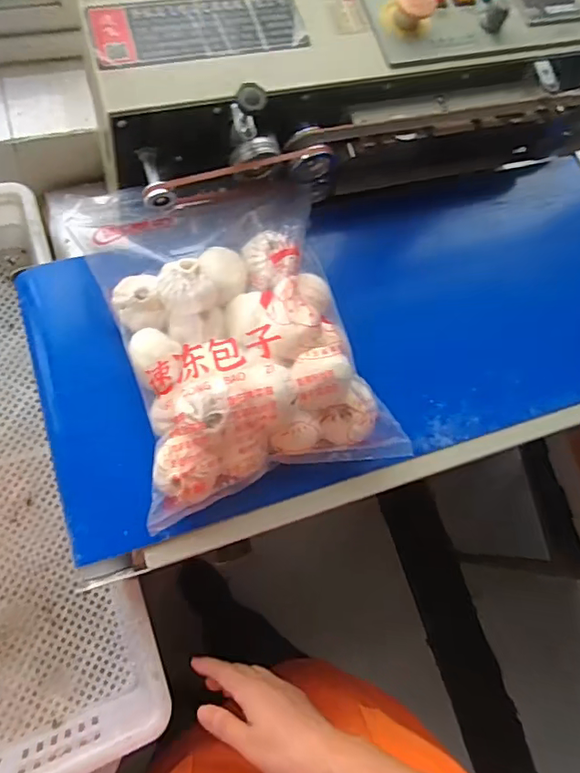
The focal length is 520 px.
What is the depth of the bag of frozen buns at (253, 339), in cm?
45.7
